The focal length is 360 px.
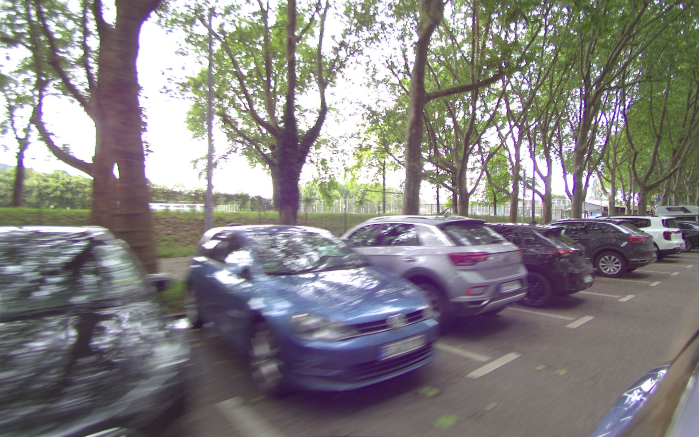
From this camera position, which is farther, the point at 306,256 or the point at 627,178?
the point at 627,178

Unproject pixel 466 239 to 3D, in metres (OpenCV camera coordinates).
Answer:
(1.61, 0.32, 4.80)

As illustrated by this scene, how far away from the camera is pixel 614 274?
9449mm

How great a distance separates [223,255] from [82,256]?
4.77 ft

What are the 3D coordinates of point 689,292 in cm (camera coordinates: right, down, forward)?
(677, 148, 710)

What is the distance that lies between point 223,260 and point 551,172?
3566 centimetres

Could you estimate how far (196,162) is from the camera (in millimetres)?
32457

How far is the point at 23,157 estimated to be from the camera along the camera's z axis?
19313mm

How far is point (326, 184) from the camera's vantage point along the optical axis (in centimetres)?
3512

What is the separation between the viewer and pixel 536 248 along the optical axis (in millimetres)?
6311

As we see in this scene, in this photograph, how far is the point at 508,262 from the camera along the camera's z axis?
191 inches

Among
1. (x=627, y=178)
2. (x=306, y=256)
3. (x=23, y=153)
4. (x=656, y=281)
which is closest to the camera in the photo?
(x=306, y=256)

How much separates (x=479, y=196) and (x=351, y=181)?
2194 cm

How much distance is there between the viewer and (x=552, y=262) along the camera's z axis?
6058 millimetres

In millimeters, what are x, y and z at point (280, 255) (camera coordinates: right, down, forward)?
(-1067, 659, 5946)

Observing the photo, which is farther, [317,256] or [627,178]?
[627,178]

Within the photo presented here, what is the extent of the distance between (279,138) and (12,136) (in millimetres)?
14128

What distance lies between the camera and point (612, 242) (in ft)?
31.2

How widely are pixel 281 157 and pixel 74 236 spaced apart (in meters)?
13.2

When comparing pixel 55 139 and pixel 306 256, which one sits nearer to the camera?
pixel 306 256

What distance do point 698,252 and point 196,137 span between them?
35.1 metres

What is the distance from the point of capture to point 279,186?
632 inches

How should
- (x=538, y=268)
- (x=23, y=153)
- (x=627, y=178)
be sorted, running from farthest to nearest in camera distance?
(x=627, y=178) → (x=23, y=153) → (x=538, y=268)
